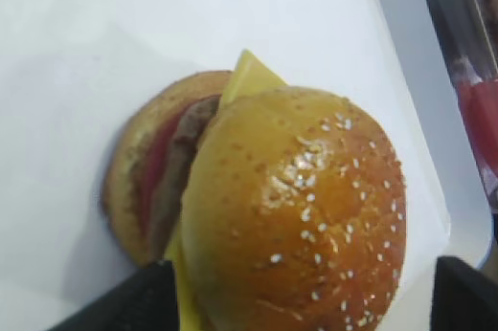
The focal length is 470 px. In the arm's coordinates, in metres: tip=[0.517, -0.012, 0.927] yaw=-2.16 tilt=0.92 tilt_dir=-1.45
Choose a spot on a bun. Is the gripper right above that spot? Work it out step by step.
Bun: pixel (294, 213)
Where the gripper would land: (304, 309)
Gap right in the picture ≈ -0.009 m
Gap up in the picture ≈ 0.023 m
Picture right, in the arm's axes = (cos(yaw), sin(yaw)) = (cos(-2.16), sin(-2.16)) = (-0.556, -0.831)
Picture up, in the arm's axes = (-sin(yaw), cos(yaw)) = (0.831, -0.556)
Move = gap right · picture right + gap up · picture up = -0.009 · (-0.556, -0.831) + 0.023 · (0.831, -0.556) = (0.024, -0.005) m
Goal = tip + move = (0.517, -0.012) + (0.024, -0.005) = (0.541, -0.017) m
Length of the move = √(0.024² + (-0.005)²) = 0.025 m
Lined up (within 0.02 m)? 0.025 ≥ 0.02, so no
